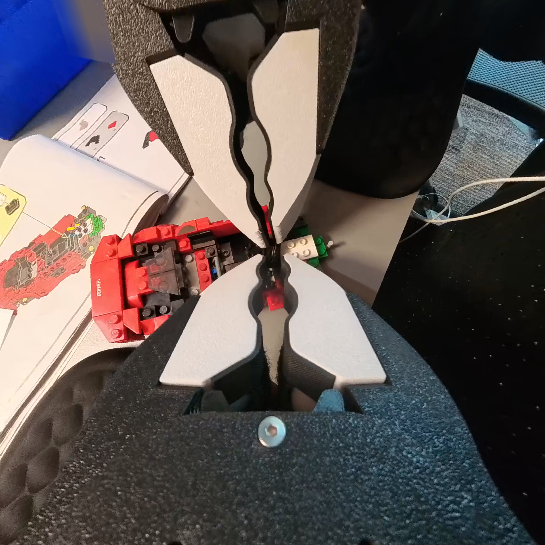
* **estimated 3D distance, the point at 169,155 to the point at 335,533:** 23 cm.
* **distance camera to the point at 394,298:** 16 cm.
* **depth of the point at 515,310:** 13 cm.
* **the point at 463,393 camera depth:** 13 cm.
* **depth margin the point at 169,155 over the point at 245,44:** 10 cm.
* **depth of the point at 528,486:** 11 cm.
